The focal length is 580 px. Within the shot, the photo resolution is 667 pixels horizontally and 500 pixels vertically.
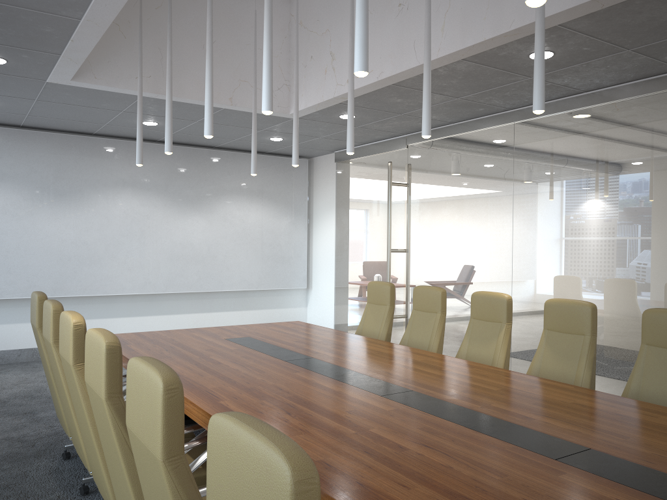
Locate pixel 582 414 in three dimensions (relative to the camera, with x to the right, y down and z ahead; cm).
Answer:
(137, 90, 317)

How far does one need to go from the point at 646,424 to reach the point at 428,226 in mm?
5543

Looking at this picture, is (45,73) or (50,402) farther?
(50,402)

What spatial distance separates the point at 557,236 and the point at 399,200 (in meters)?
2.87

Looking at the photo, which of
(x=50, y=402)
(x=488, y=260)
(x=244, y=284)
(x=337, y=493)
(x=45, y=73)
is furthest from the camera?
(x=244, y=284)

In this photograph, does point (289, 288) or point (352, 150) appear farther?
point (289, 288)

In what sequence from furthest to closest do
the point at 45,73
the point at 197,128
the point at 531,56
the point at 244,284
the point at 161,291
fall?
the point at 244,284
the point at 161,291
the point at 197,128
the point at 45,73
the point at 531,56

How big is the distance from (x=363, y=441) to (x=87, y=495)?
2517 mm

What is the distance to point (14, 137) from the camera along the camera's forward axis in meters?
8.37

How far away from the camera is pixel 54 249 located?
28.5 ft

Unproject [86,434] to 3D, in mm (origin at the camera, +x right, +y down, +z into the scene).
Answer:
(-1428, 1067, 3337)

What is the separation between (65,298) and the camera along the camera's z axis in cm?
896

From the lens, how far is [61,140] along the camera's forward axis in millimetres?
8710

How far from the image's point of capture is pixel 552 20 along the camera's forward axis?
14.0ft

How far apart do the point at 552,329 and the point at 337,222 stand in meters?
6.16

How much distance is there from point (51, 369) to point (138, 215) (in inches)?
206

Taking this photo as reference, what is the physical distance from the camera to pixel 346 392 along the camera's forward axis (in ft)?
11.7

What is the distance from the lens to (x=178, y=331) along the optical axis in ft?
19.6

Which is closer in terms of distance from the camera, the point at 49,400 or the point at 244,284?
the point at 49,400

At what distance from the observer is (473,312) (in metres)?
5.31

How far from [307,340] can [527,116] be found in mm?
3844

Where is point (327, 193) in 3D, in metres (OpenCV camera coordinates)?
(-0.12, -1.06, 10.77)

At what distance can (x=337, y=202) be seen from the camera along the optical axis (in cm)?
1041
